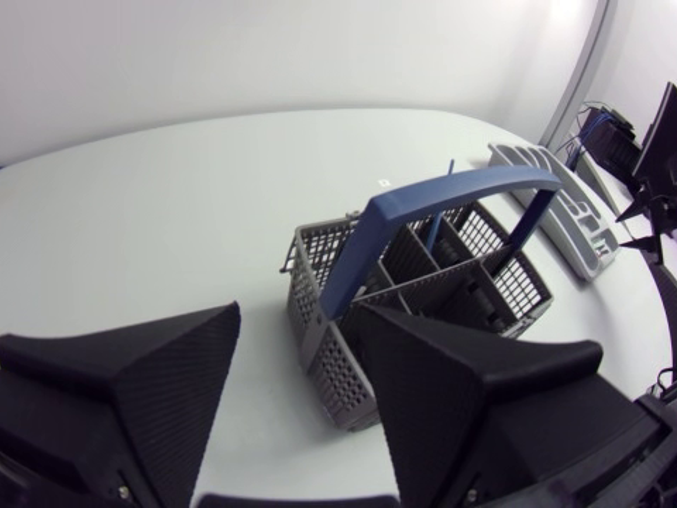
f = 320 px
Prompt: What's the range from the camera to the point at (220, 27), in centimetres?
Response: about 43 cm

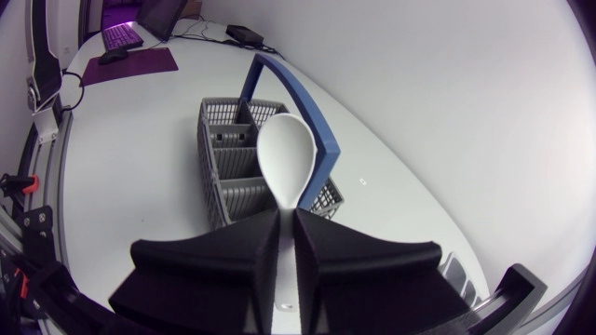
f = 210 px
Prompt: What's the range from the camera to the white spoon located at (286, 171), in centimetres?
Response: about 10 cm

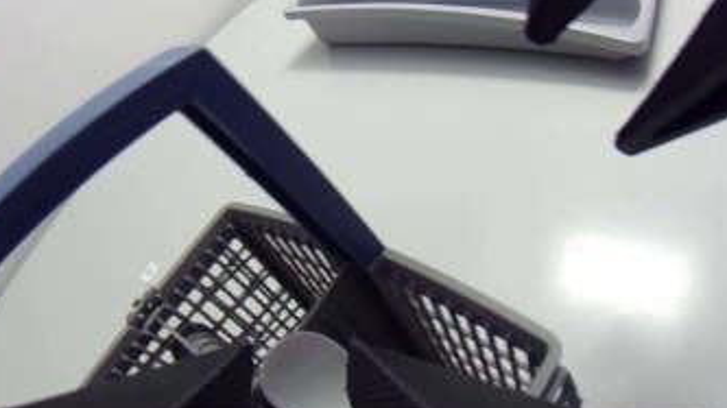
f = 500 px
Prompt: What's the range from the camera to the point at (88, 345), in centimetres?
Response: about 37 cm

